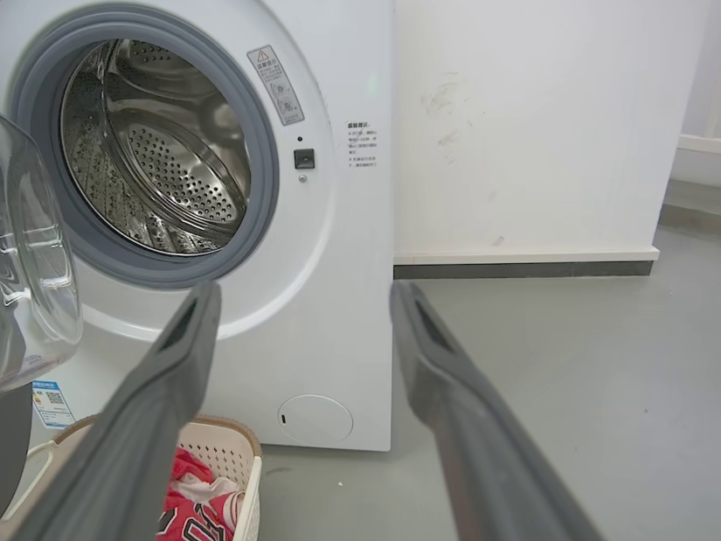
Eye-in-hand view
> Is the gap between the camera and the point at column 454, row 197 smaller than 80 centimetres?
Nope.
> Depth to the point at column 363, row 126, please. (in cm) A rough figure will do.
44 centimetres.
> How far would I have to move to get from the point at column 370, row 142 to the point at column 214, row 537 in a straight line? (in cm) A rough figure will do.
49 centimetres.
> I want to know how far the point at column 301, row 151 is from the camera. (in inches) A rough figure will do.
19 inches.
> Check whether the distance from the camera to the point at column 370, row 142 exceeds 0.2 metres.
Yep.
